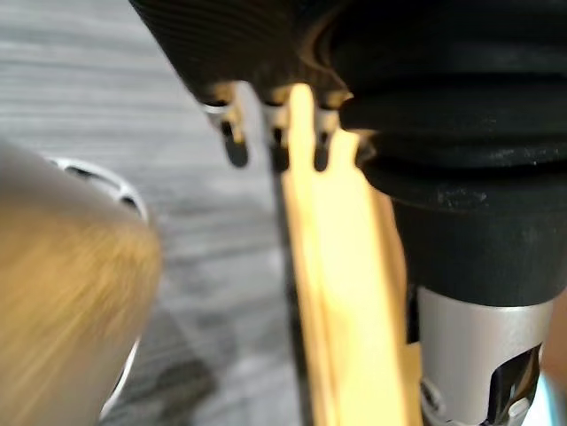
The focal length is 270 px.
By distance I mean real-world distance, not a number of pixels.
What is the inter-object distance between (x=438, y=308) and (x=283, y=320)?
0.588 meters

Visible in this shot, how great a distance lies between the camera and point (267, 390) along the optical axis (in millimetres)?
587

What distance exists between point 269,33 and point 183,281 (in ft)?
1.749

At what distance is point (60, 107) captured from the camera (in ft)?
1.569

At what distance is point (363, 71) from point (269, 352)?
626 millimetres

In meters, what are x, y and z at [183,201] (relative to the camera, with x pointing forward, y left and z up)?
(0.551, 0.223, 0.045)

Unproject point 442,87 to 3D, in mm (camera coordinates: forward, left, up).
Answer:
(51, -28, 25)

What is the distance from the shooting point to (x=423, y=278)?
71 millimetres

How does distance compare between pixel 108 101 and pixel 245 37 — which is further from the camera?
pixel 108 101

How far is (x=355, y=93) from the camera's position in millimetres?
70

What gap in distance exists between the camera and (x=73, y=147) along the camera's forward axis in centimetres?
48.1

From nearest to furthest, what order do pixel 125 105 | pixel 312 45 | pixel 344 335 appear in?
pixel 312 45, pixel 344 335, pixel 125 105

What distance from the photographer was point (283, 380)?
0.606 metres

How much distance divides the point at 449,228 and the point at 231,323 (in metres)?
0.572

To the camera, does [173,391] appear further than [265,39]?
Yes

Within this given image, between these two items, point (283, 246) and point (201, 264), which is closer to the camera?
point (201, 264)

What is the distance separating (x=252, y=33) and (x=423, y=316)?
9.1 centimetres

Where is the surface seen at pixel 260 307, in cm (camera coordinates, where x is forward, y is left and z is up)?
(59.9, 7.2, -18.7)

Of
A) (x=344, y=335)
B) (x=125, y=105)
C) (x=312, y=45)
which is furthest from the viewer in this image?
(x=125, y=105)

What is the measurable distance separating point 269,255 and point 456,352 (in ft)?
1.846

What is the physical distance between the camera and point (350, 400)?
440mm

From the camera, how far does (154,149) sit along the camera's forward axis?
1.763 feet

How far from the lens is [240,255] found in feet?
1.940
